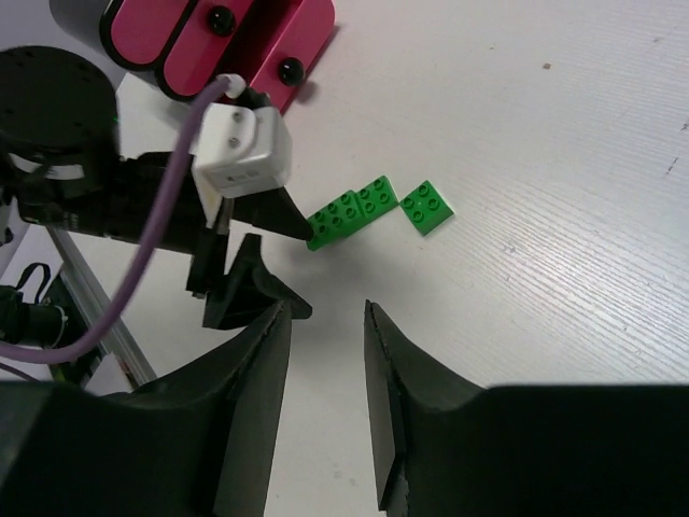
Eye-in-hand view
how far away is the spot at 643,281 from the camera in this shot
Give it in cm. The spot at 643,281 sits about 27.3 cm away.
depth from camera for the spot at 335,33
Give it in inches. The camera is 19.3 in from the spot at 335,33.
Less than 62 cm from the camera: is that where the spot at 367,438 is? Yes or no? Yes
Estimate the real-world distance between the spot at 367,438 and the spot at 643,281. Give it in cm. 23.2 cm
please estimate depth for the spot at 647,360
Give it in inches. The camera is 10.3 in from the spot at 647,360.
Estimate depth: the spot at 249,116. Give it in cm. Looks like 22.0 cm.
